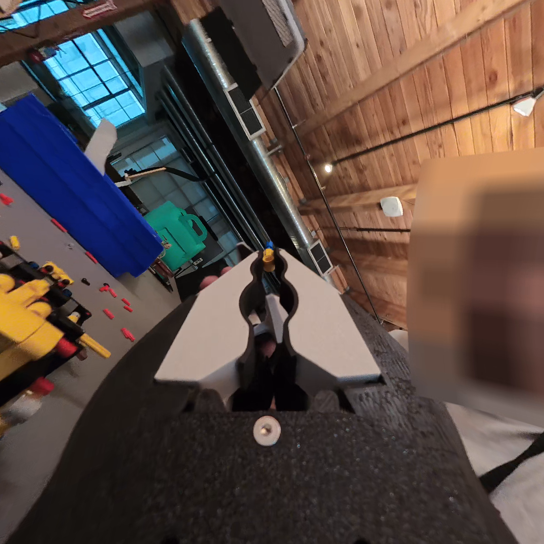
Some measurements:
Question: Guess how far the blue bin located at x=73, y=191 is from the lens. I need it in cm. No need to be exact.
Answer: Somewhere near 37 centimetres.

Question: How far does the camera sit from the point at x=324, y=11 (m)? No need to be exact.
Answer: Approximately 2.34 metres.

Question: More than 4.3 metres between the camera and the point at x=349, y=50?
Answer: No.

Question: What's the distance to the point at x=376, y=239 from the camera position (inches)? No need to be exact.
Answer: That's 151 inches.

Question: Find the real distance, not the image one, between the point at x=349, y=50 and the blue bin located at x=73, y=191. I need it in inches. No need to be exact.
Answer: 126 inches

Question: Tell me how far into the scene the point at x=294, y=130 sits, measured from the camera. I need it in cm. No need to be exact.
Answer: Somewhere near 295 centimetres.

